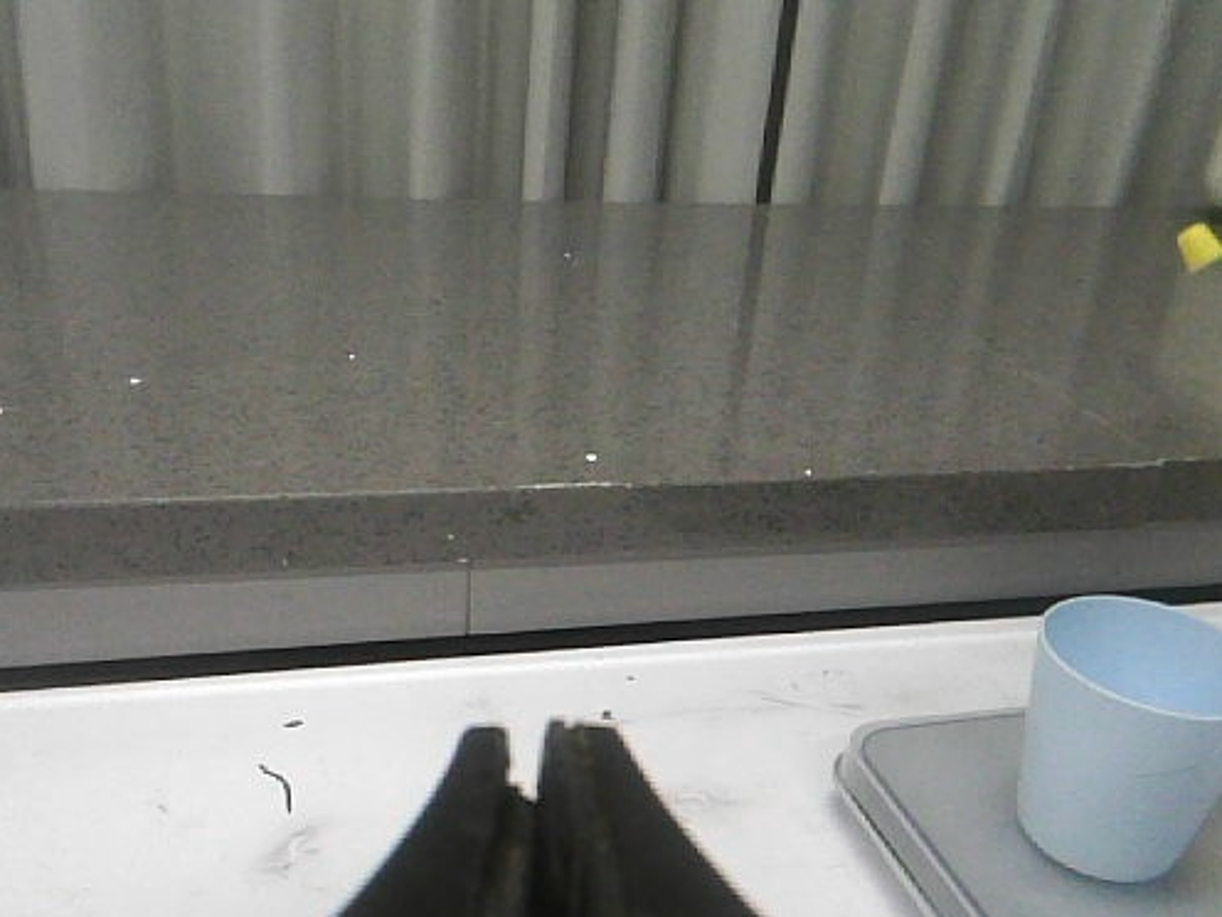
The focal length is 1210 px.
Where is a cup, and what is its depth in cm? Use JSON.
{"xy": [1112, 745], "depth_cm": 40.8}
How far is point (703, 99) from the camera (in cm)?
116.2
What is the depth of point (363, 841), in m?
0.49
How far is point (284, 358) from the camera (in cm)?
72.0
